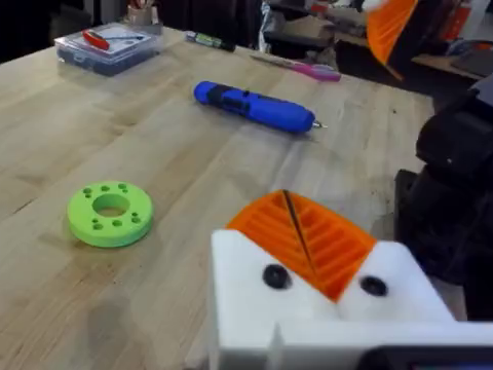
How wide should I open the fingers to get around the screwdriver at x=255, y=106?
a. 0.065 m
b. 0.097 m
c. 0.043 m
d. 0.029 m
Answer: c
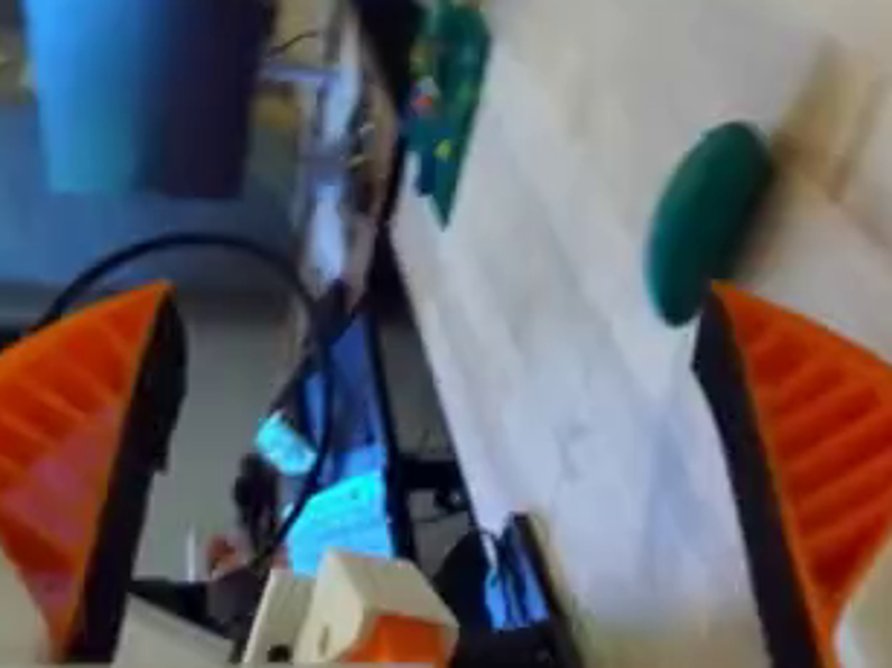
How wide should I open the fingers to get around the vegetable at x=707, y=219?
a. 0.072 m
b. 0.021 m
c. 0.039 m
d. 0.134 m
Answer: c
